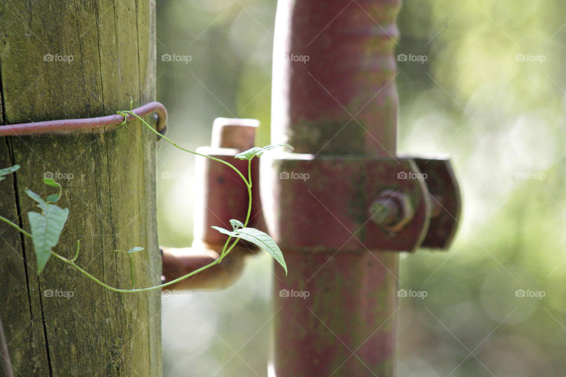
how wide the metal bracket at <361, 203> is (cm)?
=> 4.1 cm
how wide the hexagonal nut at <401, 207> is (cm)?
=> 1.6 cm
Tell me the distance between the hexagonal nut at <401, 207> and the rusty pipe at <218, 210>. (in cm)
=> 9.6 cm
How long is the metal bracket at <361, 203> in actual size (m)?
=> 0.084 m
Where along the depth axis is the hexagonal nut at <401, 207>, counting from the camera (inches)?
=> 13.2 in
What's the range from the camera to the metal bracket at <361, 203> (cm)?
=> 34.3 cm
